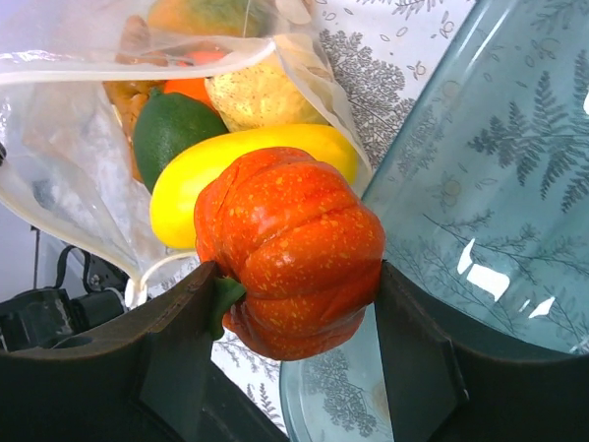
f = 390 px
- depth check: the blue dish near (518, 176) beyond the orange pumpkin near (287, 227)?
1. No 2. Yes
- 2
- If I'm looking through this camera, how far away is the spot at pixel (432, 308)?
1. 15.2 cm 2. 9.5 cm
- 2
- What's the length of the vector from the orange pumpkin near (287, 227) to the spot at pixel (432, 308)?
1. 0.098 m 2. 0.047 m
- 2
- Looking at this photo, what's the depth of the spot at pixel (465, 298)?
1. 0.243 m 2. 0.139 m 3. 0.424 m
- 1
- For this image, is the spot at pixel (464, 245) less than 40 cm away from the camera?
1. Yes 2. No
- 1
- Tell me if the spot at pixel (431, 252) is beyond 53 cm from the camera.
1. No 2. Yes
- 1
